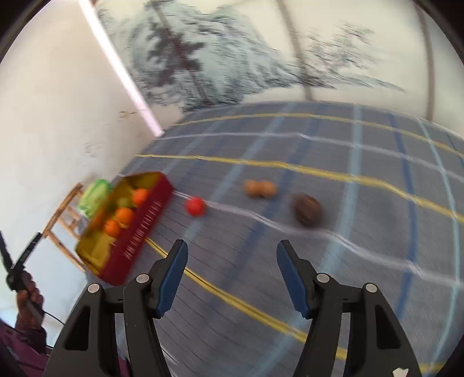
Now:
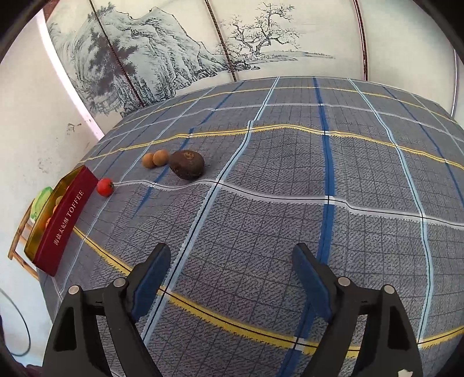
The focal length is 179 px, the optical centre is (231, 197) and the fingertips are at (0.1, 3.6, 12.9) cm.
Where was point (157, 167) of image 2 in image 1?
[263, 199]
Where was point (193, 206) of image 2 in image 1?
[324, 261]
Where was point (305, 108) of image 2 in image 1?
[391, 158]
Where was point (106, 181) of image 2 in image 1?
[198, 201]
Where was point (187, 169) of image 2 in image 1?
[305, 215]
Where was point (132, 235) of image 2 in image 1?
[259, 279]
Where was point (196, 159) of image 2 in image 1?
[317, 207]
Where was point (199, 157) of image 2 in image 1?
[318, 204]
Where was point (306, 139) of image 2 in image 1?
[398, 202]
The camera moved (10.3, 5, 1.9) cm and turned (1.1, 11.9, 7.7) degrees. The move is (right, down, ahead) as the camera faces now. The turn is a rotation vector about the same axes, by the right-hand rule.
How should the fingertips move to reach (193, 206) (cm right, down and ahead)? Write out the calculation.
Match in image 1: (324, 261)
Lens distortion: too large to triangulate
Depth ~ 16.2 cm
Right of the camera = (x - centre x) * depth / focal length = (193 - 231) * 16.2 / 179 = -3.4 cm
Down from the camera = (y - centre y) * depth / focal length = (206 - 197) * 16.2 / 179 = 0.8 cm
From the fingertips = (right, down, depth) - fingertips = (-3.4, 0.8, 16.2) - (0.1, 3.6, 12.9) = (-3.5, -2.8, 3.3) cm
Between the fingers? no
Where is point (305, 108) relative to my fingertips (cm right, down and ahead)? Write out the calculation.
Match in image 1: (391, 158)
Lens distortion: too large to triangulate
Depth ~ 25.3 cm
Right of the camera ~ 12.5 cm
Down from the camera ~ -14.9 cm
From the fingertips = (right, down, depth) - fingertips = (12.5, -14.9, 25.3) - (0.1, 3.6, 12.9) = (12.4, -18.5, 12.4) cm
Between the fingers? no
